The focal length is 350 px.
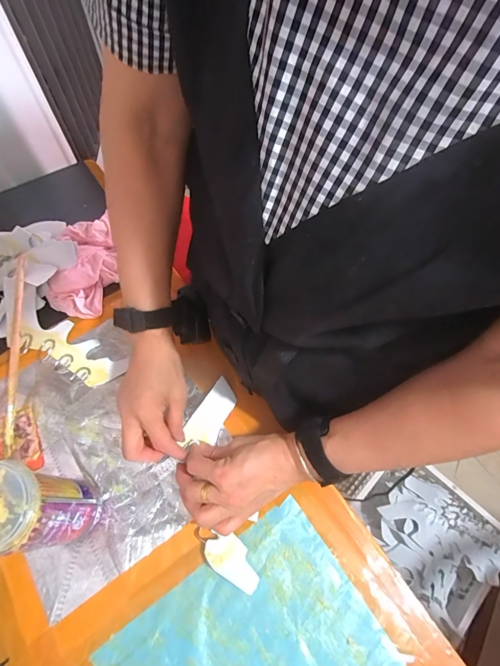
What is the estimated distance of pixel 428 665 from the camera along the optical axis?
0.323 m

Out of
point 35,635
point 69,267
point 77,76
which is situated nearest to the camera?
point 35,635

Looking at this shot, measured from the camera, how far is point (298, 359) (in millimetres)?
291

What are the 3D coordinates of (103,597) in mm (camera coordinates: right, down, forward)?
(-146, 264, 350)

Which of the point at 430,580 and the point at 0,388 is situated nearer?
the point at 0,388

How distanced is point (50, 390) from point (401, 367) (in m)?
0.420

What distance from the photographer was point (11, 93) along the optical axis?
25.85 inches

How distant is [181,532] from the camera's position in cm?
37.8

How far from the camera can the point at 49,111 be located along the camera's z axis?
743 mm

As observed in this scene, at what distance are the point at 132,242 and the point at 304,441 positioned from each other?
25.1 cm

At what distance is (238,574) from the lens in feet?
1.128

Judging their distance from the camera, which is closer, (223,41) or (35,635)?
(223,41)

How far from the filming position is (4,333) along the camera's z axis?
49.5 centimetres

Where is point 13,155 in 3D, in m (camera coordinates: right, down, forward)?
(-0.485, -0.364, 0.722)

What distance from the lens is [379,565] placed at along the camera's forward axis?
0.365 metres

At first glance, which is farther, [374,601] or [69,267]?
[69,267]

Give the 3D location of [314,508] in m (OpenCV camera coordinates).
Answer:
(0.072, 0.194, 0.388)

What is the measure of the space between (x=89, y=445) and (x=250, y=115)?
39.7 cm

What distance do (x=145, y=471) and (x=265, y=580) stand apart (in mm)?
173

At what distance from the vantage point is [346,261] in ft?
0.624

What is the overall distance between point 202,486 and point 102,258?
1.211 feet

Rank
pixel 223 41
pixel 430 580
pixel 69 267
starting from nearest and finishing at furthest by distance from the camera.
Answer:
1. pixel 223 41
2. pixel 69 267
3. pixel 430 580

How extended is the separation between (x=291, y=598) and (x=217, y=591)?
74 millimetres
